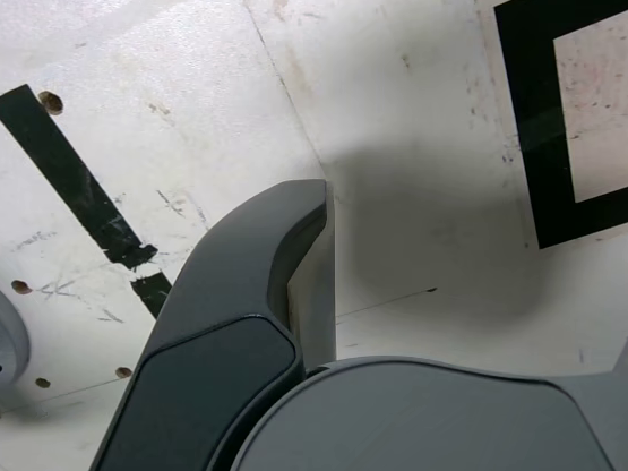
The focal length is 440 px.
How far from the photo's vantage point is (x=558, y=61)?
0.514ft

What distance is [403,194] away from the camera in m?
0.185

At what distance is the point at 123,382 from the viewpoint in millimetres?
251

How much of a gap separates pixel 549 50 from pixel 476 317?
12.2 centimetres

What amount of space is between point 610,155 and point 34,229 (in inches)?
9.84

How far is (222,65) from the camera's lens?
16.4 centimetres

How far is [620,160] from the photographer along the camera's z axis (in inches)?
6.83

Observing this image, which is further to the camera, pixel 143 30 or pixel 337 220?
pixel 337 220

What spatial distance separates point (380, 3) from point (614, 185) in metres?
0.119

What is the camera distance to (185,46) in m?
0.162

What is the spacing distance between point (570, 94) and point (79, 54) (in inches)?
7.21

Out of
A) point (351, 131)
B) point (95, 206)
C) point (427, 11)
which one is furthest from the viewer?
point (95, 206)

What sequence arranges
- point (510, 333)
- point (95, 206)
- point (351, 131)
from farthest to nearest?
point (510, 333) > point (95, 206) > point (351, 131)

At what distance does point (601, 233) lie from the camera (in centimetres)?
19.0

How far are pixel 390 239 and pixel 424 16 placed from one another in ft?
0.293

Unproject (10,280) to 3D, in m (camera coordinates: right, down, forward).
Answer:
(-0.151, 0.022, 0.218)

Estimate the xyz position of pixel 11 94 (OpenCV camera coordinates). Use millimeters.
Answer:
(-119, -55, 174)

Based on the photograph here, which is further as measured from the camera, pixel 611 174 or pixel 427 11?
pixel 611 174

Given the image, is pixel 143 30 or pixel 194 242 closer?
pixel 143 30

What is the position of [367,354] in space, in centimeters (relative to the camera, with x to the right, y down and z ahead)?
(2.8, 6.3, 23.3)

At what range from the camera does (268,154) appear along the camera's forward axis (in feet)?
0.591

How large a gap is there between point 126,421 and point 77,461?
291 mm

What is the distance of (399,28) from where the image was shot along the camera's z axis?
0.508ft
